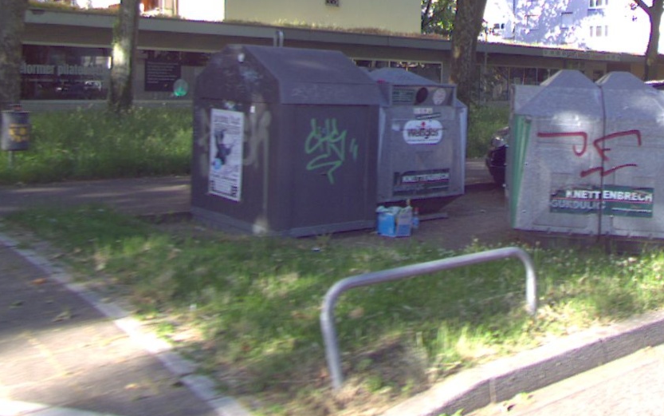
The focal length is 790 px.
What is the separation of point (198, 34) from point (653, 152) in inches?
1017

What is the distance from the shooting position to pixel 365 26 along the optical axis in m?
33.9

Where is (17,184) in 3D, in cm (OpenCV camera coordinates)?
(-370, -28, 961)

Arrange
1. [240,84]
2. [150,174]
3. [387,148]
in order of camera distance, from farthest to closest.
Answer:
1. [150,174]
2. [387,148]
3. [240,84]

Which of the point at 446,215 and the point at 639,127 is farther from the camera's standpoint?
the point at 446,215

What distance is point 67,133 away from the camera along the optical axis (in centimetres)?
1173

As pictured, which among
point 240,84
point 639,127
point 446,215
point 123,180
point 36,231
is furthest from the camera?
point 123,180

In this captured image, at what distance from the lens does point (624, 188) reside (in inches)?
260

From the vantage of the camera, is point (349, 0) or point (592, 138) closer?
point (592, 138)

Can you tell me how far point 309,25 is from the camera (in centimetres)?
3133

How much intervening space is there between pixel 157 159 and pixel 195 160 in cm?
293

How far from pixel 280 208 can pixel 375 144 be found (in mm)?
1221

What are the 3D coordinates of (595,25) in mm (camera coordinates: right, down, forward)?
(24051, -15851, 69803)

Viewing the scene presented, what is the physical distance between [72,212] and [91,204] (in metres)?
0.22

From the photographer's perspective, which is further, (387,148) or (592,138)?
(387,148)

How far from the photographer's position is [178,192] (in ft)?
30.8

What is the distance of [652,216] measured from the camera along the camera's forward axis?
6.59m

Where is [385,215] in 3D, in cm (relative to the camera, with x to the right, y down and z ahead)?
(54, 7, 799)

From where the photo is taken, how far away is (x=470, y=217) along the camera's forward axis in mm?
8780

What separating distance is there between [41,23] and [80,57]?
6075mm

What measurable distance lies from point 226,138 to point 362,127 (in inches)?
53.0

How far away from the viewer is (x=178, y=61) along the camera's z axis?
35.5 m

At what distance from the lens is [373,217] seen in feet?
26.0
